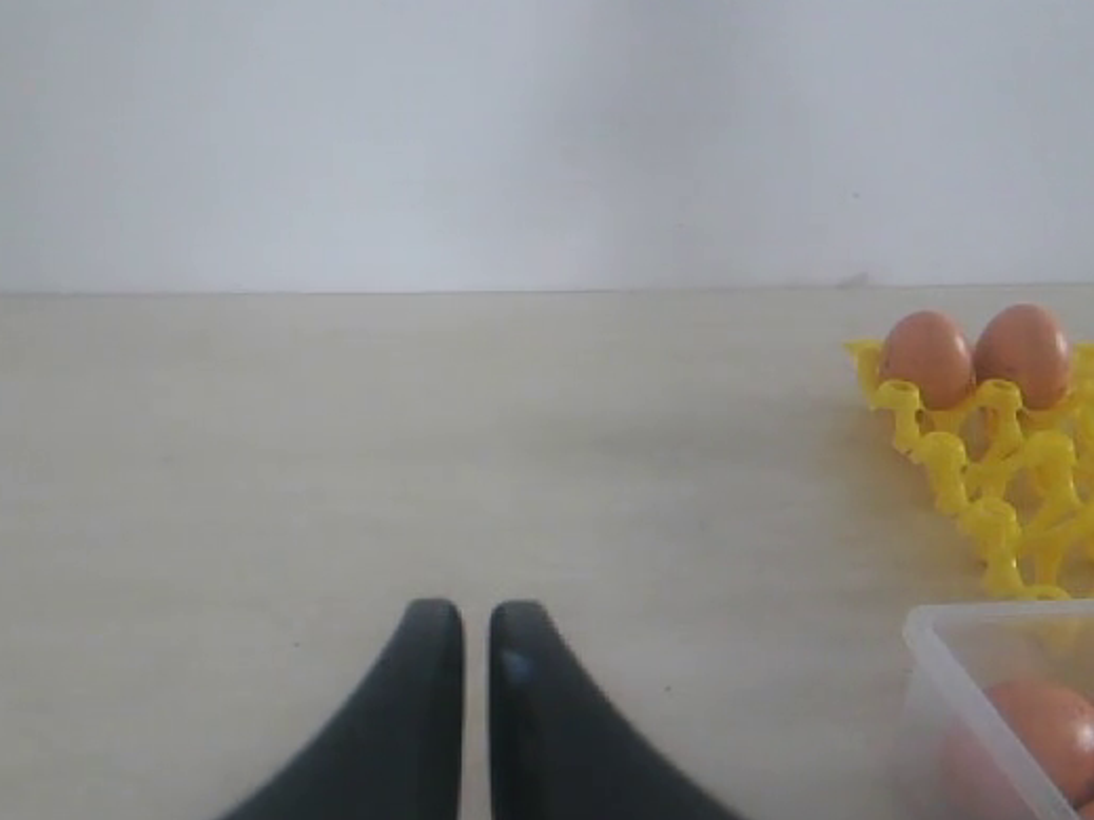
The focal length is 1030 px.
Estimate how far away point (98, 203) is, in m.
0.63
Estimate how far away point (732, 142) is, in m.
0.66
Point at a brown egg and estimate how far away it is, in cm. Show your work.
Position in the image: (1023, 346)
Edge pixels: (1012, 383), (1051, 312)
Size in the image = √((1051 − 1012)² + (383 − 312)²) = 81 px
Physical size ≈ 3.7 cm
Depth = focal length × physical size ÷ size in the image = 1030 × 3.7 ÷ 81 = 47.0 cm
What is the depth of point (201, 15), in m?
0.58
